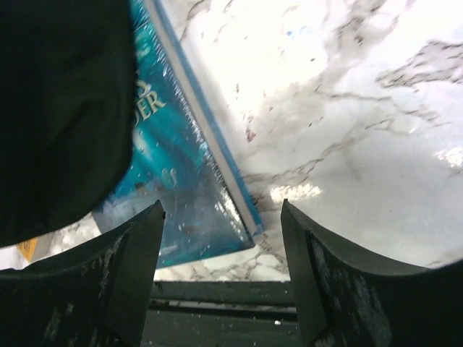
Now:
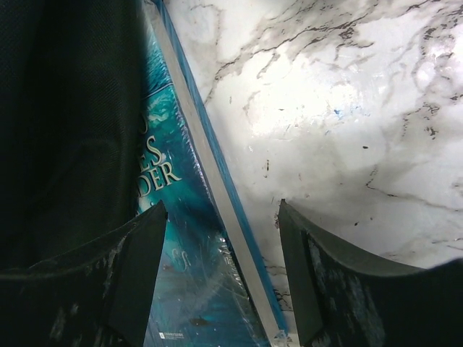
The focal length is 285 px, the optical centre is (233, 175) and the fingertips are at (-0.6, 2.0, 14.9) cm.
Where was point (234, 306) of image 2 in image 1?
[219, 207]
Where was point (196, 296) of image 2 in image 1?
[186, 207]
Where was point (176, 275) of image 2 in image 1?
[166, 193]
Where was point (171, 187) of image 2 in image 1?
[157, 114]
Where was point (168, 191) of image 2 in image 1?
[155, 118]
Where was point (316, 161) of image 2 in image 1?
[275, 78]
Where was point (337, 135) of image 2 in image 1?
[290, 53]
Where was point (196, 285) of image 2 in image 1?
[185, 197]
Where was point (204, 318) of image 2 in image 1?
[194, 224]
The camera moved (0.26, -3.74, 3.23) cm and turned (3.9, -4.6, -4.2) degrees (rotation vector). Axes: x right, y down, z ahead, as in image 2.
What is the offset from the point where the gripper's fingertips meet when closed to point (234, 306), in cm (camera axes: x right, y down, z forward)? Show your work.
Match in image 1: (219, 207)
Lens distortion: small
Without the rotation = (219, 207) rotated by (-3.9, 4.6, 4.2) degrees = (239, 226)
Disparity in y = 226 - 306 = -80 px
Pixels from centre = 226 - 175 = 51 px
Depth = (focal length * move down - pixels from centre * move ahead) / disparity = (285 * (-3.74) - 51 * 3.23) / (-80) = (-1065.9 - 164.73) / (-80) = -1230.63 / (-80) = 15.4 cm
Right of the camera = (x - centre x) * depth / focal length = (234 - 233) * 15.4 / 285 = 0.1 cm
Down from the camera = (y - centre y) * depth / focal length = (306 - 175) * 15.4 / 285 = 7.1 cm
Offset = (right, down, depth) - fingertips = (0.1, 7.1, 15.4) - (-0.6, 2.0, 14.9) = (0.7, 5.1, 0.5) cm
Between the fingers? no
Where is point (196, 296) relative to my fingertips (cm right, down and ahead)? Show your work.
Match in image 1: (186, 207)
Lens distortion: small
Without the rotation = (186, 207) rotated by (-3.9, 4.6, 4.2) degrees = (206, 224)
Disparity in y = 224 - 296 = -72 px
Pixels from centre = 224 - 175 = 49 px
Depth = (focal length * move down - pixels from centre * move ahead) / disparity = (285 * (-3.74) - 49 * 3.23) / (-72) = (-1065.9 - 158.27) / (-72) = -1224.17 / (-72) = 17.0 cm
Right of the camera = (x - centre x) * depth / focal length = (196 - 233) * 17.0 / 285 = -2.2 cm
Down from the camera = (y - centre y) * depth / focal length = (296 - 175) * 17.0 / 285 = 7.2 cm
Offset = (right, down, depth) - fingertips = (-2.2, 7.2, 17.0) - (-0.6, 2.0, 14.9) = (-1.6, 5.2, 2.1) cm
Between the fingers? no
